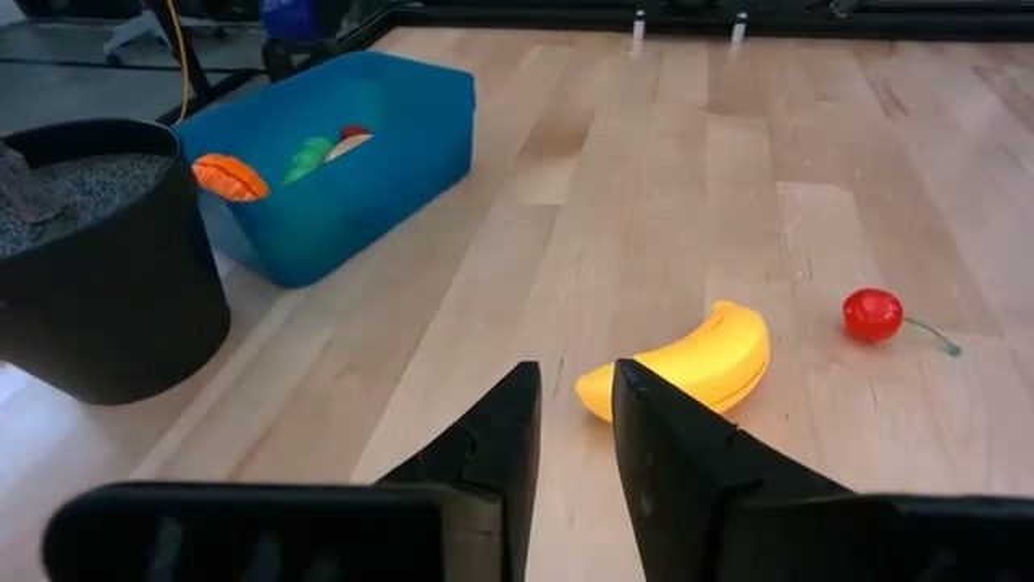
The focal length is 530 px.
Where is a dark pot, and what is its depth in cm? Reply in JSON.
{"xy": [97, 259], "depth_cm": 19.6}
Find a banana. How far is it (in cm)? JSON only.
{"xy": [687, 364], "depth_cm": 21.2}
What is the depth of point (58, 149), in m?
0.254
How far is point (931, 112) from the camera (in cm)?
42.6
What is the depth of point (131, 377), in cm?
23.9
